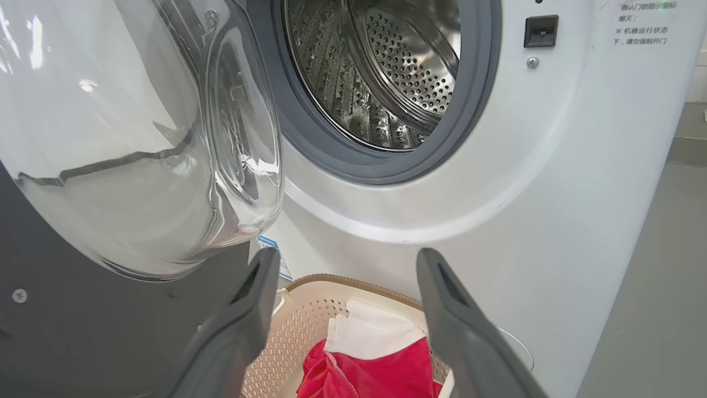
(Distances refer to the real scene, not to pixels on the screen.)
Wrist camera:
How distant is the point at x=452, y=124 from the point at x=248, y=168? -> I'd say 0.209 m.
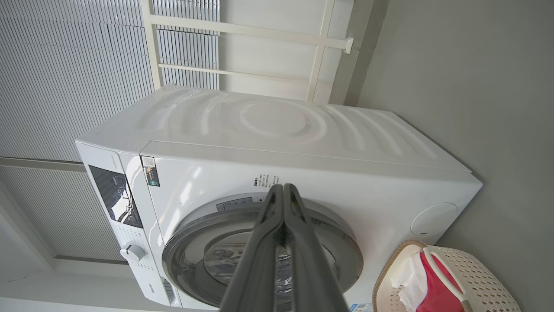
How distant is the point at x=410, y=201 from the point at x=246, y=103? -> I'd say 0.526 m.
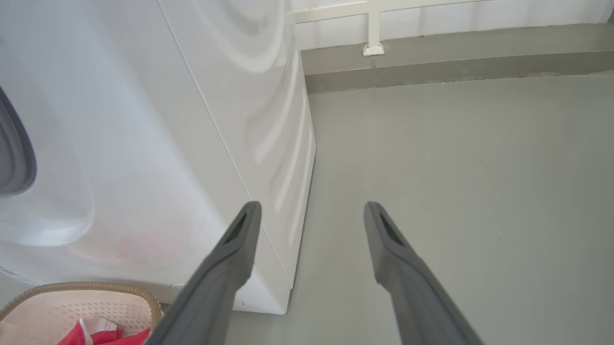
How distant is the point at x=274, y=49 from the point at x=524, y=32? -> I'd say 1.139 m.
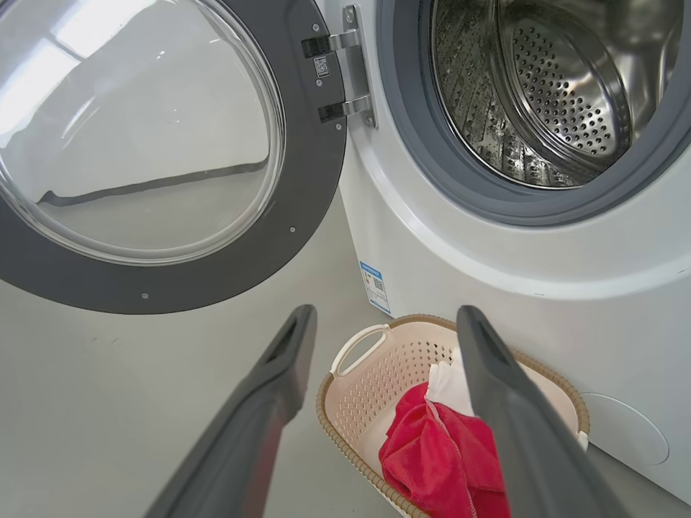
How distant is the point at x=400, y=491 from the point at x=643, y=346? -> I'd say 0.295 m.
